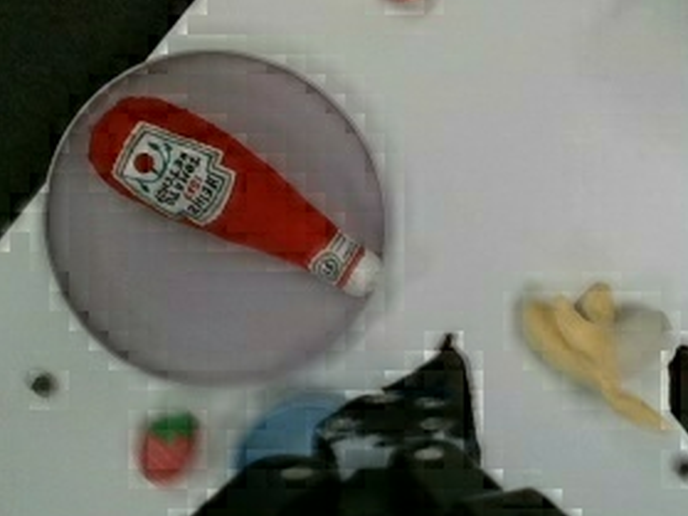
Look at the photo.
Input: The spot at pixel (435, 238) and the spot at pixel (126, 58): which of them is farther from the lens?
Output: spot at pixel (126, 58)
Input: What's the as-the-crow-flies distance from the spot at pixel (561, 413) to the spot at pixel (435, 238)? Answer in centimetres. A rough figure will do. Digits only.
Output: 17
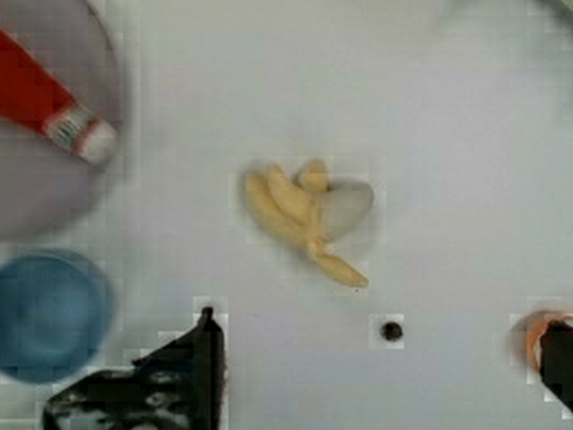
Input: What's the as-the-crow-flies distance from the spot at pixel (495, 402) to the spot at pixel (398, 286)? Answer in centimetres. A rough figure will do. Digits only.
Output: 13
